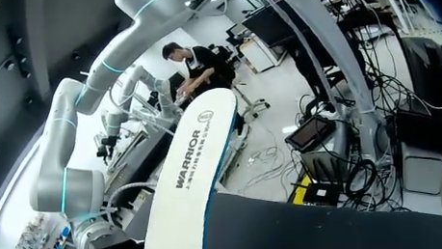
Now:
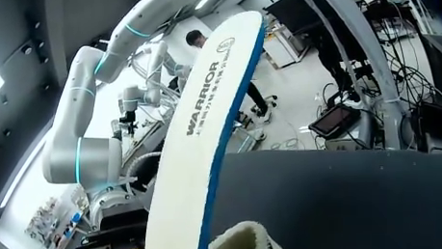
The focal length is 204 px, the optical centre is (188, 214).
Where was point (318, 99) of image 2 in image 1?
[297, 105]
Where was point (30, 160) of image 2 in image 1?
[17, 176]
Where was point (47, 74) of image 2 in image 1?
[30, 88]
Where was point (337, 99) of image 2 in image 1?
[313, 110]
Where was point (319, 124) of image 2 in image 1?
[295, 136]
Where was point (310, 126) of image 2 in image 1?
[286, 139]
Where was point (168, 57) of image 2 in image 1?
[146, 75]
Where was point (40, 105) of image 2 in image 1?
[25, 119]
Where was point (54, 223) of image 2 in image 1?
[44, 238]
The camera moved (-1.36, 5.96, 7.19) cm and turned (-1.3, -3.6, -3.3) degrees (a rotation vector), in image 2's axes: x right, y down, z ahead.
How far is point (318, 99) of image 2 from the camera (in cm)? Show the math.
Match in image 1: (297, 105)
Lens distortion: too large to triangulate
Depth by eye ~ 152.4 cm
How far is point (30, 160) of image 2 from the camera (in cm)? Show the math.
Match in image 1: (17, 176)
Lens distortion: too large to triangulate
Depth by eye ~ 339.9 cm
